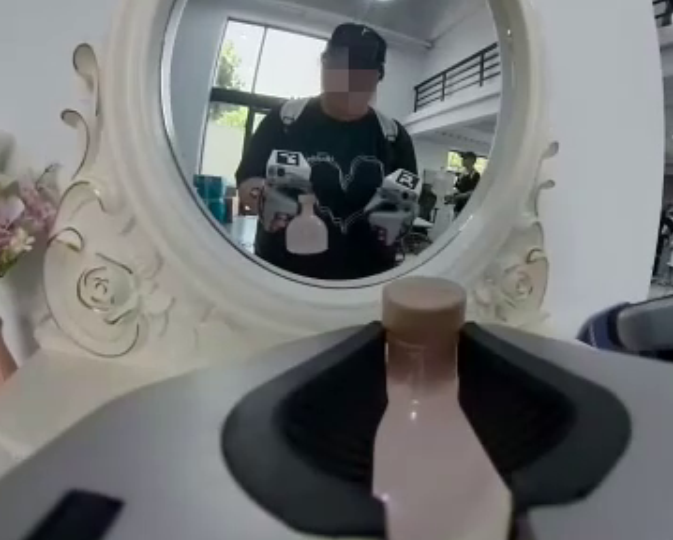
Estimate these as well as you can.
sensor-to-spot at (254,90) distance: 26.7 cm.
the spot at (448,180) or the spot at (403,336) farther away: The spot at (448,180).
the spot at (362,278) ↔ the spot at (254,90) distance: 24.9 cm.
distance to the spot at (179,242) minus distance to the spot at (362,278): -9.1 cm.
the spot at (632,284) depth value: 57.5 cm.
